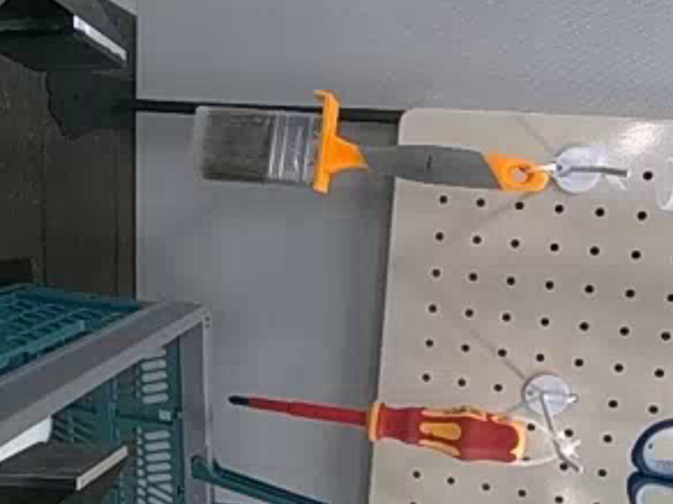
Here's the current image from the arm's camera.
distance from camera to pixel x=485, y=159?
~29.3 centimetres
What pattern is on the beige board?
Rows of small round holes
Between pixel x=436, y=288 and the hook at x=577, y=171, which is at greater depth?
Pixel x=436, y=288
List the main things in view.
Paint brush, screwdriver, pegboard, hooks, green crates, blue handles
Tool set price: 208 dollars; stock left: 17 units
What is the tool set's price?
The tool set's price is 208 dollars.
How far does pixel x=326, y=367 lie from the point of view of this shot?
~46.4 centimetres
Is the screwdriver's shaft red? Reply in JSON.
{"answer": "yes"}
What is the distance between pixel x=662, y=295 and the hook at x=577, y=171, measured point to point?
~11.3 centimetres
